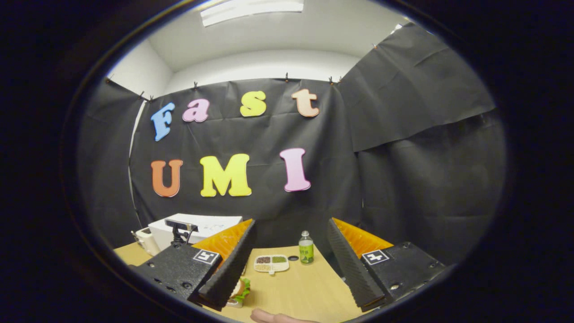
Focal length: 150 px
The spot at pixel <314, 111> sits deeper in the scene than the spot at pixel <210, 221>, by 0.434 metres.
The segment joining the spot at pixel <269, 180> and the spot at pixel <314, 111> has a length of 0.648 metres.
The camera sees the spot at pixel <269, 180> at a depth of 0.861 metres.
